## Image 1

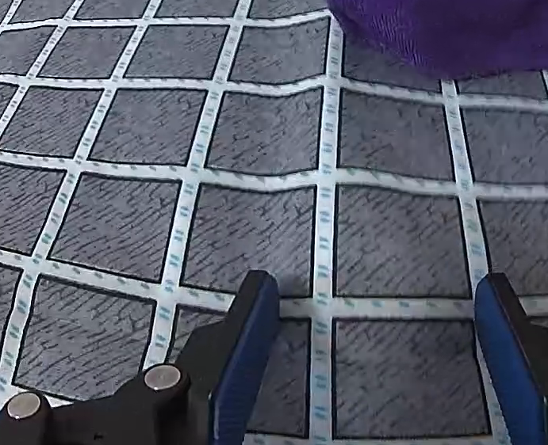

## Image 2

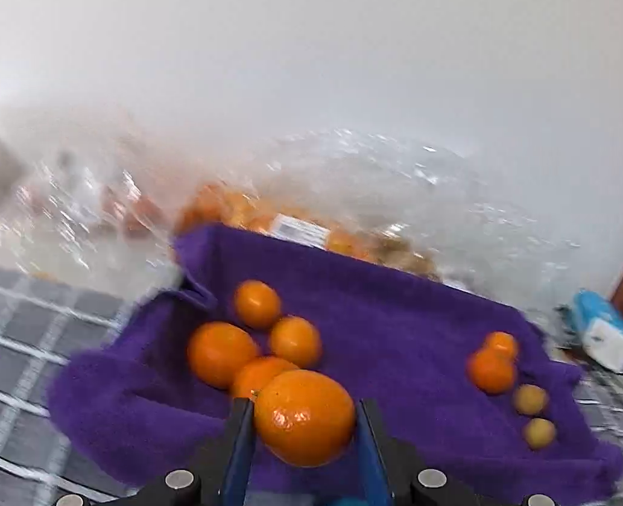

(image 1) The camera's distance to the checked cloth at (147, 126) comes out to 0.159 meters.
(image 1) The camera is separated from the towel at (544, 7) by 0.139 meters.
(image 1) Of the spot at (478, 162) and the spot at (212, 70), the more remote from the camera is the spot at (212, 70).
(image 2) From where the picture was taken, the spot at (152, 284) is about 0.246 meters away.
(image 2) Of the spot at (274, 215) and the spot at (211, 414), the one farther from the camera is the spot at (274, 215).
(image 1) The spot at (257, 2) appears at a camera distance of 0.193 meters.
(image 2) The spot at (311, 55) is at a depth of 0.401 meters.
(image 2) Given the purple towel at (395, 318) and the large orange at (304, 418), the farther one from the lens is the purple towel.
